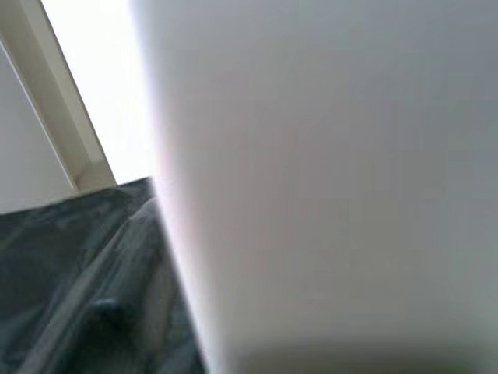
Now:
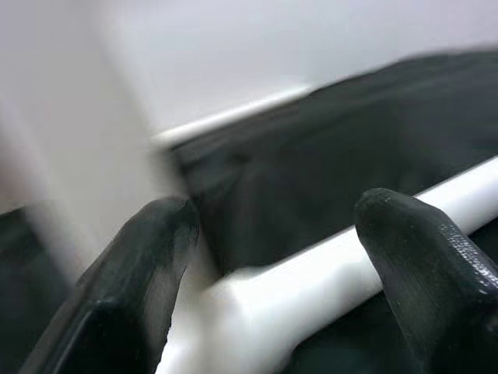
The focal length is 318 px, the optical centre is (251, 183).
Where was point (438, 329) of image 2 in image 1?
on the gripper
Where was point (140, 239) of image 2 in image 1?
on the gripper
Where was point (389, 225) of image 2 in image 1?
on the gripper
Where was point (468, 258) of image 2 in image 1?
on the gripper
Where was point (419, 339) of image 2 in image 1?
on the gripper
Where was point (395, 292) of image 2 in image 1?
on the gripper
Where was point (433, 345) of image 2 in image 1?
on the gripper
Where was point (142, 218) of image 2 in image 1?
on the gripper
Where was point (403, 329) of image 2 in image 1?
on the gripper
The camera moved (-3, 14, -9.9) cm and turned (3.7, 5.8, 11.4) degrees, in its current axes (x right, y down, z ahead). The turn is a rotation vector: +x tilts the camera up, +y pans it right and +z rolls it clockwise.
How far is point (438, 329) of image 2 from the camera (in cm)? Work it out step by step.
Match in image 1: it moves with the camera, so can't triangulate
Depth by eye: about 6.4 cm
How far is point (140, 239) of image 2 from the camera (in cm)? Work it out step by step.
Match in image 1: it moves with the camera, so can't triangulate
Depth by eye: about 6.8 cm
